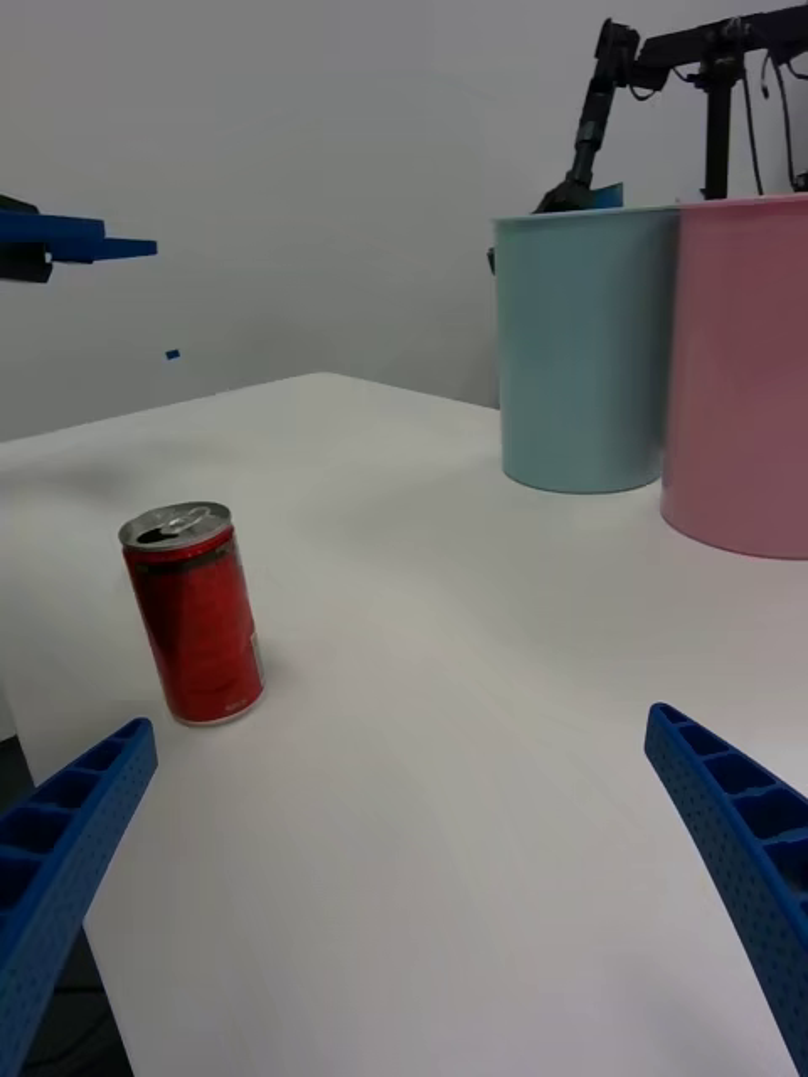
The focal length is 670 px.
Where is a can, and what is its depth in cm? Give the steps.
Pixel: (194, 613)
Edges: (168, 506), (229, 718)
Apparent size = √((229 − 168)² + (718 − 506)²) = 221 px
True size ≈ 11.0 cm
Depth = focal length × true size / apparent size = 670 × 11.0 / 221 = 33.3 cm
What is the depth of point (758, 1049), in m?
0.187
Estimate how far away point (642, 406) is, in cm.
53.6
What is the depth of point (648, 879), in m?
0.238
